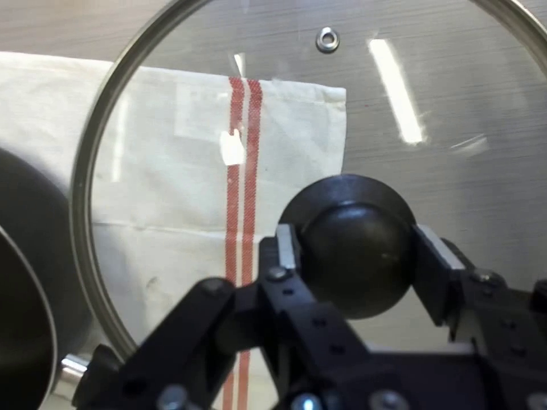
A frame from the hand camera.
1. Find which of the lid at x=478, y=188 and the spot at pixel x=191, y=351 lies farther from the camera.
the lid at x=478, y=188
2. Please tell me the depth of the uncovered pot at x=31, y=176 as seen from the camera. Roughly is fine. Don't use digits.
thirty-two centimetres
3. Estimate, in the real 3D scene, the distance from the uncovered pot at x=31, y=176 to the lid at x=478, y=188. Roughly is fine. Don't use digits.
thirty-five centimetres
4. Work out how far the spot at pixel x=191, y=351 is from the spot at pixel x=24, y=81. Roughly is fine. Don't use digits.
thirty-two centimetres
